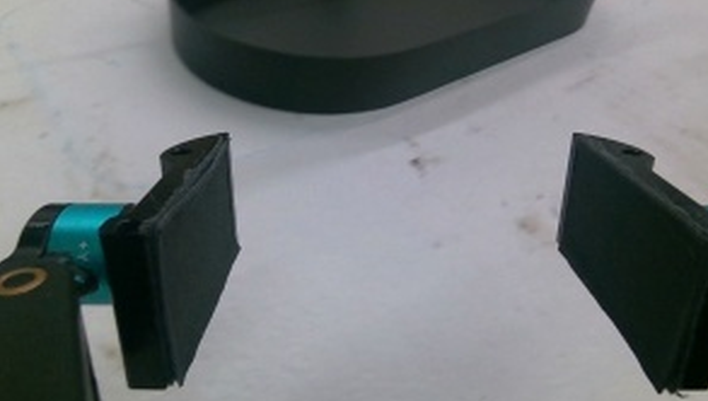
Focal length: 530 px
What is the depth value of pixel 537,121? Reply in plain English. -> Roughly 25.9 centimeters from the viewpoint.
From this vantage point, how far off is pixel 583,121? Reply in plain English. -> 26.4 centimeters or so.
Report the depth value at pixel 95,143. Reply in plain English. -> Estimated at 21.3 centimeters.
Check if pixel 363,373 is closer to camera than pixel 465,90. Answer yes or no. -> Yes
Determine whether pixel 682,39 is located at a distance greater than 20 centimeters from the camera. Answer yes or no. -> Yes
